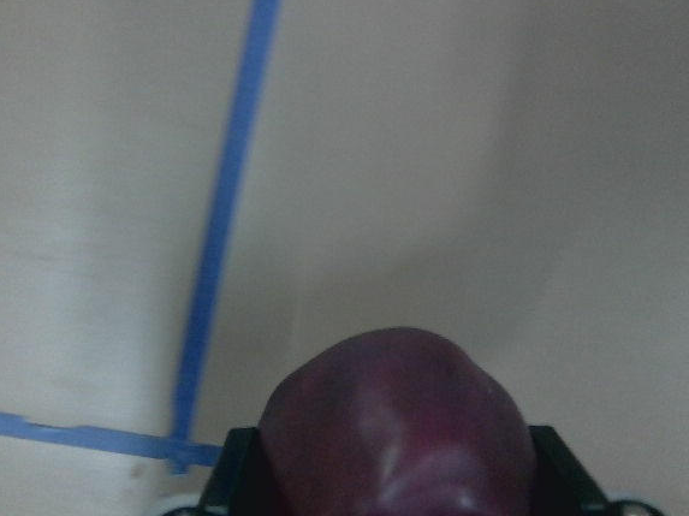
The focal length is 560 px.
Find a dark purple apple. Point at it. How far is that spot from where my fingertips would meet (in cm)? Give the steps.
Where the fingertips would meet: pixel (389, 448), depth ≈ 16.0 cm
Dark purple apple: pixel (392, 438), depth ≈ 11.8 cm
Forward = object depth - fingertip depth = 11.8 - 16.0 = -4.2 cm
Right of the fingertips ≈ -0.3 cm
Down from the fingertips ≈ -1.7 cm
Straight-line distance = sqrt(forward^2 + right^2 + down^2) = sqrt((-4.2)^2 + (-0.3)^2 + (-1.7)^2) = 4.5 cm
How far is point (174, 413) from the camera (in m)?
0.244
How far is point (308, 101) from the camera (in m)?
0.220
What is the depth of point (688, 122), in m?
0.226
